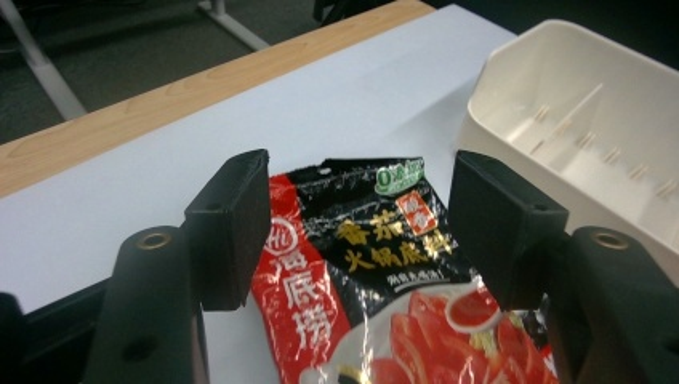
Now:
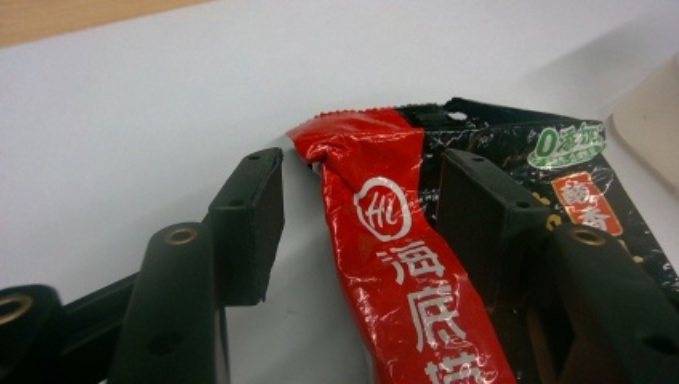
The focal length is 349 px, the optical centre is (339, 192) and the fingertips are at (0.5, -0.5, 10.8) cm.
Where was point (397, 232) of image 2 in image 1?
[287, 248]
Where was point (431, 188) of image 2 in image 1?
[318, 215]
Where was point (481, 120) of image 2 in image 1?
[341, 171]
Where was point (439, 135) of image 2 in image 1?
[306, 187]
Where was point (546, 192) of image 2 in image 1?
[392, 208]
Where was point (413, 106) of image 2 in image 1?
[298, 169]
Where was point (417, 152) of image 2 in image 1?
[293, 200]
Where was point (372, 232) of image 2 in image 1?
[269, 251]
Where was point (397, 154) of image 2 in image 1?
[281, 203]
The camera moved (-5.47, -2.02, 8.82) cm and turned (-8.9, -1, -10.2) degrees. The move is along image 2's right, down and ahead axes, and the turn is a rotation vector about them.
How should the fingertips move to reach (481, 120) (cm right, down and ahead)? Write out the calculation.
Match in image 1: (341, 171)
Lens distortion: small
Without the rotation = (341, 171) rotated by (8.9, 1, 10.2) degrees = (356, 117)
Parallax in x = 356 - 481 = -125 px
Pixels from centre = 356 - 339 = 17 px
Depth = (focal length * move right - pixels from centre * move ahead) / parallax = (349 * (-5.47) - 17 * 8.82) / (-125) = (-1909.03 - 149.94) / (-125) = -2058.97 / (-125) = 16.5 cm
Right of the camera = (x - centre x) * depth / focal length = (481 - 339) * 16.5 / 349 = 6.7 cm
Down from the camera = (y - centre y) * depth / focal length = (120 - 192) * 16.5 / 349 = -3.4 cm
From the fingertips = (right, down, depth) - fingertips = (6.7, -3.4, 16.5) - (0.5, -0.5, 10.8) = (6.2, -2.9, 5.7) cm
Between the fingers? no
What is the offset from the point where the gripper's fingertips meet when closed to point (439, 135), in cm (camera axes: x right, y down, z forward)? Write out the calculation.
Match in image 1: (306, 187)
Lens distortion: small
Without the rotation = (306, 187) rotated by (8.9, 1, 10.2) degrees = (318, 127)
Parallax in x = 318 - 439 = -121 px
Pixels from centre = 318 - 339 = -21 px
Depth = (focal length * move right - pixels from centre * move ahead) / parallax = (349 * (-5.47) - (-21) * 8.82) / (-121) = (-1909.03 - (-185.22)) / (-121) = -1723.81 / (-121) = 14.2 cm
Right of the camera = (x - centre x) * depth / focal length = (439 - 339) * 14.2 / 349 = 4.1 cm
Down from the camera = (y - centre y) * depth / focal length = (135 - 192) * 14.2 / 349 = -2.3 cm
From the fingertips = (right, down, depth) - fingertips = (4.1, -2.3, 14.2) - (0.5, -0.5, 10.8) = (3.6, -1.8, 3.4) cm
Between the fingers? no
